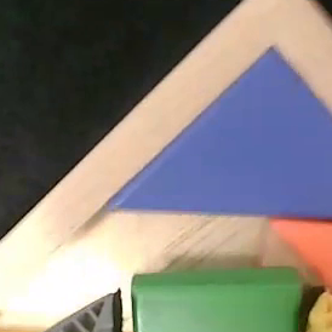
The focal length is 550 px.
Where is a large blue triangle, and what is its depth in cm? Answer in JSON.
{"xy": [270, 147], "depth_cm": 11.2}
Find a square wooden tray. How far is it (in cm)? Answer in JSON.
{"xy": [14, 279], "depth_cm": 12.7}
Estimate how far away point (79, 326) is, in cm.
11.1
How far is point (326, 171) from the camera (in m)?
0.114
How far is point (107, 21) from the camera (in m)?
0.109
